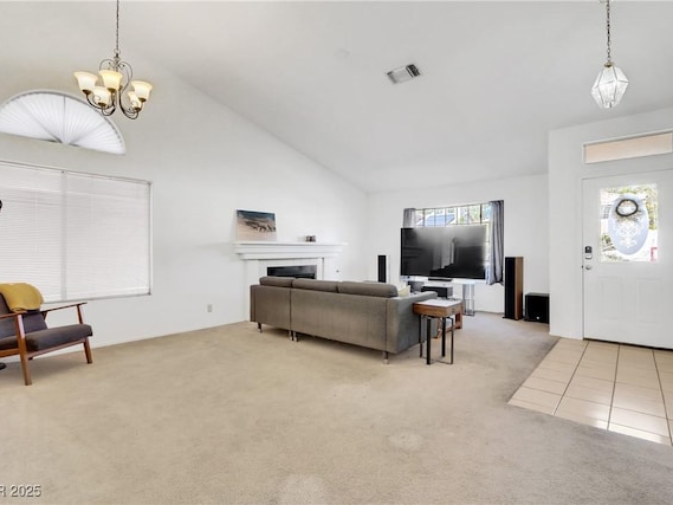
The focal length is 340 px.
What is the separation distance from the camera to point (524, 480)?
5.46 ft

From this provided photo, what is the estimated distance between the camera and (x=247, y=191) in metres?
5.92

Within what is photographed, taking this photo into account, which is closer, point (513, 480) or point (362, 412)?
point (513, 480)

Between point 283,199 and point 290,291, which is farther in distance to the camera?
point 283,199

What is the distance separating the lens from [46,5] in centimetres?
398

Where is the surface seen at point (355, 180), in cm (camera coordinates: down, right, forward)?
(-161, 43, 766)

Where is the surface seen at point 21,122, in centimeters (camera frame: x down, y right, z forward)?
(-141, -340, 391)

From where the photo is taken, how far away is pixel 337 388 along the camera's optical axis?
2885mm

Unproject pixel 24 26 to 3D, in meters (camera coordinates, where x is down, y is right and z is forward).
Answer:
(-2.42, -3.34, 3.86)

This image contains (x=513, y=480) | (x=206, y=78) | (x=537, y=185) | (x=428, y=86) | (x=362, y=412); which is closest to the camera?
(x=513, y=480)

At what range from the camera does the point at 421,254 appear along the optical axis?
6.84 meters

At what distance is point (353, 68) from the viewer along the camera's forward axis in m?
4.15

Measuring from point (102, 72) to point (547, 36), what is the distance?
3874 millimetres

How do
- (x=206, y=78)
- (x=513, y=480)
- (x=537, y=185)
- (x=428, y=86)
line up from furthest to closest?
(x=537, y=185), (x=206, y=78), (x=428, y=86), (x=513, y=480)

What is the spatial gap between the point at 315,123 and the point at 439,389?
4.42m

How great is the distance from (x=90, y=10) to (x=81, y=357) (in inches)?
156

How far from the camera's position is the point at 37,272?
404 centimetres

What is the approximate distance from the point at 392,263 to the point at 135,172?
524 cm

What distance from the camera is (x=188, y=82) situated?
5148 millimetres

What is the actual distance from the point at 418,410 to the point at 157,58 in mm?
5318

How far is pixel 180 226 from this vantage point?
201 inches

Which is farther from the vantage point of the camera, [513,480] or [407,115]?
[407,115]

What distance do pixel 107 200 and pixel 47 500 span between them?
3.74 metres
